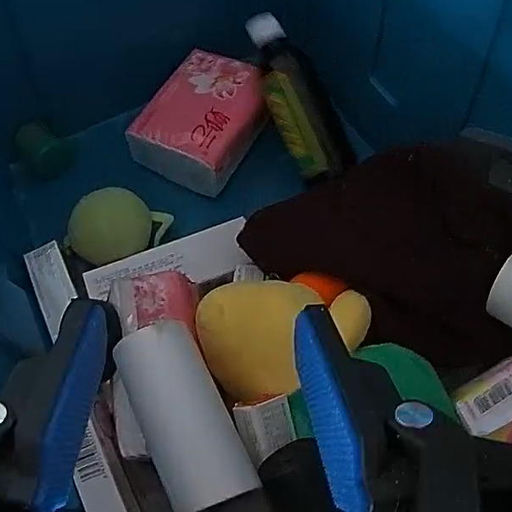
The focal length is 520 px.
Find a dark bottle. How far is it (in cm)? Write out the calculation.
Position in the image: (299, 110)
Endpoints: (268, 108), (319, 84)
Size in pixels = √((319 − 268)² + (108 − 84)²) = 56 px
Actual size ≈ 4.7 cm
Depth = focal length × actual size ÷ size in pixels = 520 × 4.7 ÷ 56 = 43.6 cm
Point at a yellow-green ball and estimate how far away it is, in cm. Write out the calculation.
Position in the image: (107, 220)
Endpoints: (92, 266), (136, 193)
Size in pixels = √((136 − 92)² + (266 − 193)²) = 85 px
Actual size ≈ 6.6 cm
Depth = focal length × actual size ÷ size in pixels = 520 × 6.6 ÷ 85 = 40.4 cm
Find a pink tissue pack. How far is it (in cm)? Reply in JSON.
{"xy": [197, 122], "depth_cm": 42.3}
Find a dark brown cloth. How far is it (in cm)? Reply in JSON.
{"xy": [392, 253], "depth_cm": 30.2}
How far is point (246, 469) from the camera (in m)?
0.220
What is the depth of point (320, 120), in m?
0.403
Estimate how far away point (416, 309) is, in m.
0.284
